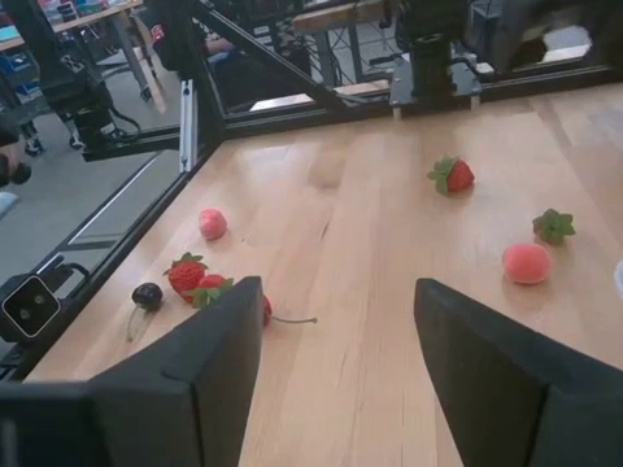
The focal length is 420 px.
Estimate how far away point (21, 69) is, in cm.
450.6
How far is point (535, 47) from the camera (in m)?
0.240
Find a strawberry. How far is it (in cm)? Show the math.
Pixel: (453, 177)
Edges: (435, 185), (467, 165)
Span in pixels = sqrt((467 - 435)**2 + (185 - 165)**2) = 38 px
True span ~ 3.6 cm
Distance = focal length * true span / span in pixels = 420 * 3.6 / 38 = 39.8 cm
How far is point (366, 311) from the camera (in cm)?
32.2
